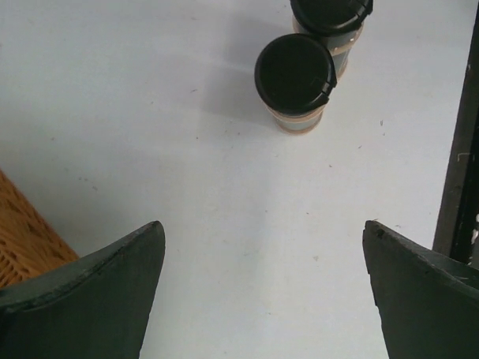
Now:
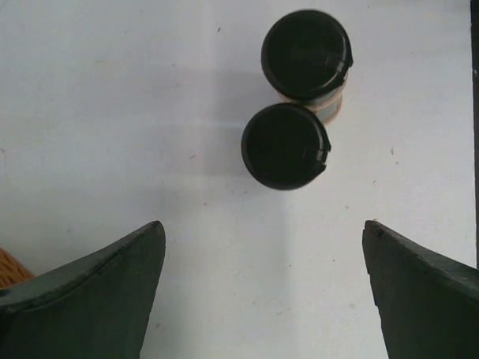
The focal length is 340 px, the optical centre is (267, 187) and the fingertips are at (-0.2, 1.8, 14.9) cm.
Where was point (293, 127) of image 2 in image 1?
[307, 55]
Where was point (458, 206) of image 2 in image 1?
[428, 185]
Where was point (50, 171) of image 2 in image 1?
[46, 76]
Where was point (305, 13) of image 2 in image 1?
out of view
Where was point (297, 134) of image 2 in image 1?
[309, 63]
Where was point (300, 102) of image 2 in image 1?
[316, 37]
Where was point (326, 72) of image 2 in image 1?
[347, 12]
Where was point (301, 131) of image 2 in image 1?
[314, 61]
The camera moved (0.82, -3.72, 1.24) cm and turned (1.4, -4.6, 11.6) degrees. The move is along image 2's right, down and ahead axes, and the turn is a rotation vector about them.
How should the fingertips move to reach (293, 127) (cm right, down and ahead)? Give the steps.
Same point in image 1: (307, 55)
Lens distortion: small
With the camera's turn undone = (307, 55) rotated by (-1.4, 4.6, -11.6) degrees = (308, 55)
Parallax in y = 55 - 127 = -72 px
Pixels from centre = 55 - 187 = -132 px
Depth = (focal length × move down - pixels from centre × move ahead) / parallax = (340 × (-3.72) - (-132) × 1.24) / (-72) = (-1264.8 - (-163.68)) / (-72) = -1101.12 / (-72) = 15.3 cm
Right of the camera = (x - centre x) × depth / focal length = (293 - 267) × 15.3 / 340 = 1.2 cm
Down from the camera = (y - centre y) × depth / focal length = (127 - 187) × 15.3 / 340 = -2.7 cm
From the fingertips = (right, down, depth) - fingertips = (1.2, -2.7, 15.3) - (-0.2, 1.8, 14.9) = (1.4, -4.5, 0.4) cm
Between the fingers? no
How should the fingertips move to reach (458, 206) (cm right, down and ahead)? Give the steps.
Same point in image 1: (428, 185)
Lens distortion: small
With the camera's turn undone = (428, 185) rotated by (-1.4, 4.6, -11.6) degrees = (459, 157)
Parallax in y = 157 - 206 = -49 px
Pixels from centre = 157 - 187 = -30 px
Depth = (focal length × move down - pixels from centre × move ahead) / parallax = (340 × (-3.72) - (-30) × 1.24) / (-49) = (-1264.8 - (-37.2)) / (-49) = -1227.6 / (-49) = 25.1 cm
Right of the camera = (x - centre x) × depth / focal length = (458 - 267) × 25.1 / 340 = 14.1 cm
Down from the camera = (y - centre y) × depth / focal length = (206 - 187) × 25.1 / 340 = 1.4 cm
From the fingertips = (right, down, depth) - fingertips = (14.1, 1.4, 25.1) - (-0.2, 1.8, 14.9) = (14.3, -0.4, 10.2) cm
Between the fingers? no
